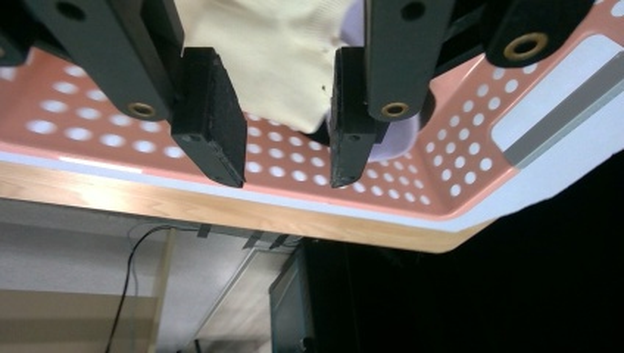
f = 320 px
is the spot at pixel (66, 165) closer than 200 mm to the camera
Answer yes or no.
no
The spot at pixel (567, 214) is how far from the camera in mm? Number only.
993
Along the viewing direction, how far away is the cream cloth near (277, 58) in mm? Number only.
167
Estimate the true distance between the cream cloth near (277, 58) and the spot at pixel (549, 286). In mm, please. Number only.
1212
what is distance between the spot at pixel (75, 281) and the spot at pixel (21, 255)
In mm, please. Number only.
342
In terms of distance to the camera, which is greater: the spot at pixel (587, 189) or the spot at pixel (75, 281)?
spot at pixel (75, 281)
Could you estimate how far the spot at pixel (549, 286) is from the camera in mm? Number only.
1008
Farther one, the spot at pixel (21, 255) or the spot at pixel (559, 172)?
spot at pixel (21, 255)
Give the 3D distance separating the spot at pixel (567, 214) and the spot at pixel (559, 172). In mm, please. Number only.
811
